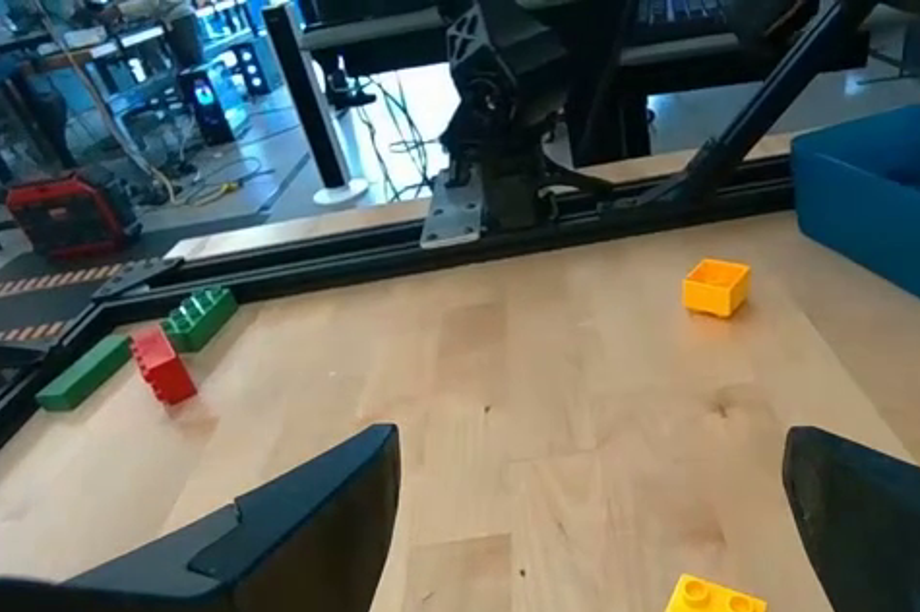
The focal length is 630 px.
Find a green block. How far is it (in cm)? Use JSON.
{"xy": [93, 368], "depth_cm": 45.8}
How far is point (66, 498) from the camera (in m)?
0.36
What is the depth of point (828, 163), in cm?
40.1
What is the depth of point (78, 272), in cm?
310.9
